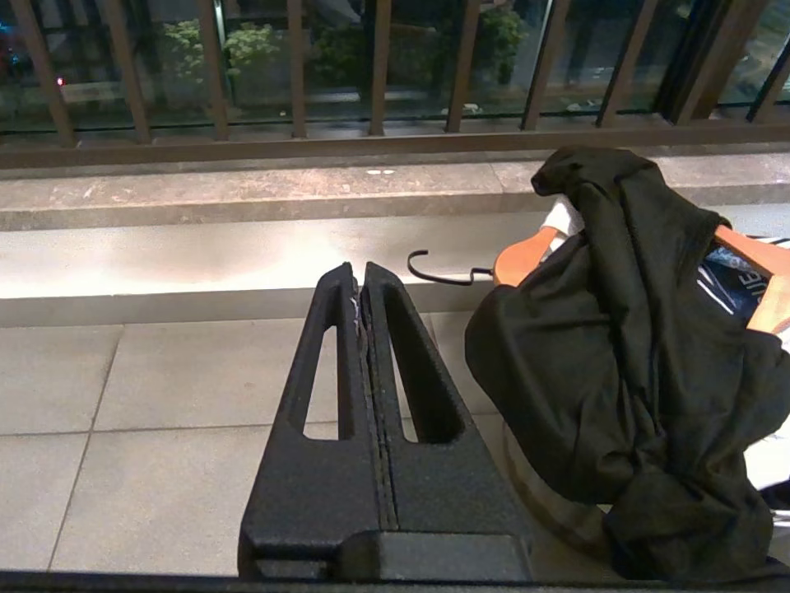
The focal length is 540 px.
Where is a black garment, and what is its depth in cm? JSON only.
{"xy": [614, 355], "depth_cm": 51.6}
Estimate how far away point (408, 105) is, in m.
0.890
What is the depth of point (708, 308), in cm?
54.5
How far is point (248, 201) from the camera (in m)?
0.844
